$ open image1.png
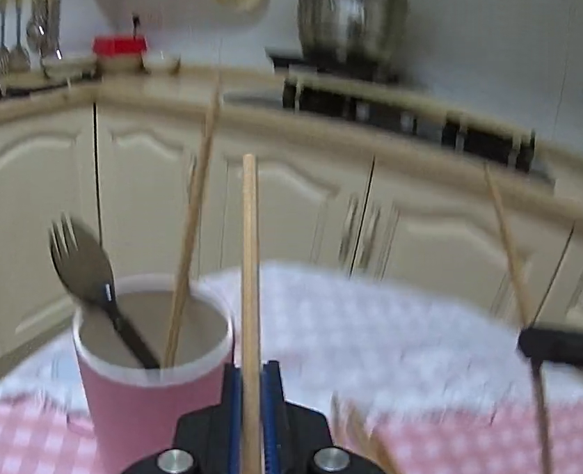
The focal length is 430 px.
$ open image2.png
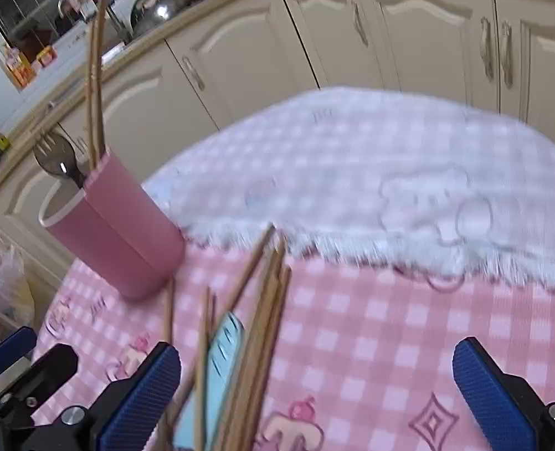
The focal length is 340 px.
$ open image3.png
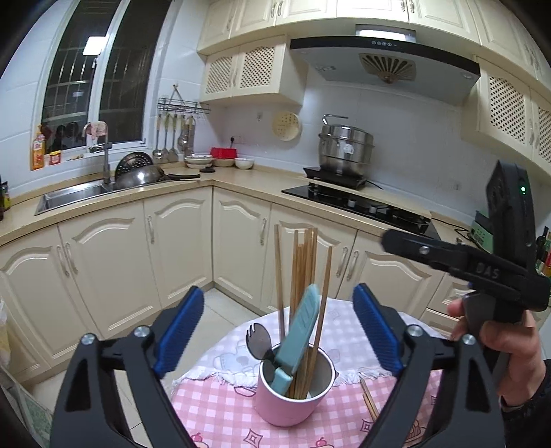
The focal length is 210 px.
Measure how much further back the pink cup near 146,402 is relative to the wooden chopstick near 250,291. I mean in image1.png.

2.5 centimetres.

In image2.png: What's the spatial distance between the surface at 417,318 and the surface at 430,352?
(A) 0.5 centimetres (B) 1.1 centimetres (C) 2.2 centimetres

C

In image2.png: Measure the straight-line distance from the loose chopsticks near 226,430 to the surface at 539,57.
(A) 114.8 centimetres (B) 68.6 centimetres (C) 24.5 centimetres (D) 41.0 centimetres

B

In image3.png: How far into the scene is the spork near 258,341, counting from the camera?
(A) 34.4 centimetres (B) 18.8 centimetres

B

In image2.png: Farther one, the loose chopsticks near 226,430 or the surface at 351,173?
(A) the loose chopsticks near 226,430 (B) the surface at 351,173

B

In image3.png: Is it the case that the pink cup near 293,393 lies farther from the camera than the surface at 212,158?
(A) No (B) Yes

A

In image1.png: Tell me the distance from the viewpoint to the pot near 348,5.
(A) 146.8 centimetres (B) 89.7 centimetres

B

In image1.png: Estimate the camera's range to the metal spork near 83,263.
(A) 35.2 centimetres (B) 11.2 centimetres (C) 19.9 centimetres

C

